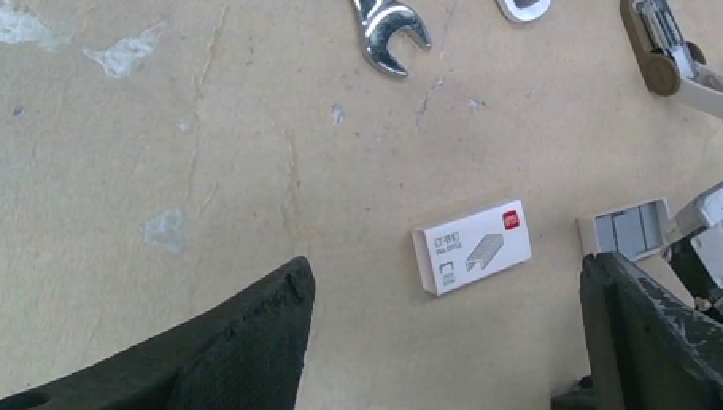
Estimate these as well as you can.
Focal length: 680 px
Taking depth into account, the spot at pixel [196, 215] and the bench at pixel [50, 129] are 6 cm apart.
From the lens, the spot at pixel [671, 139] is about 39 cm away.
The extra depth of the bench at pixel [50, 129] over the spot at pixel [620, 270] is 14 cm.
